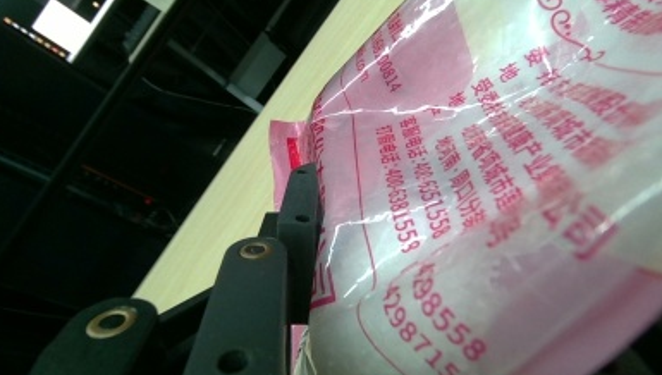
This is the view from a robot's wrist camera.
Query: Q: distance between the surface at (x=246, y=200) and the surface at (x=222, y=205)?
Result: 55 millimetres
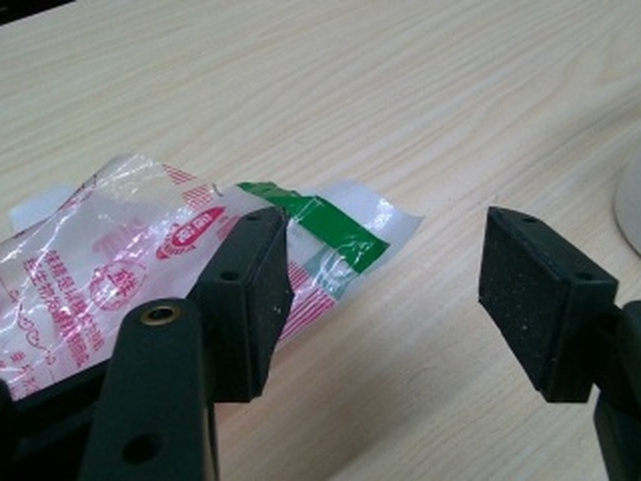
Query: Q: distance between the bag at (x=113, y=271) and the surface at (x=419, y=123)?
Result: 165 millimetres
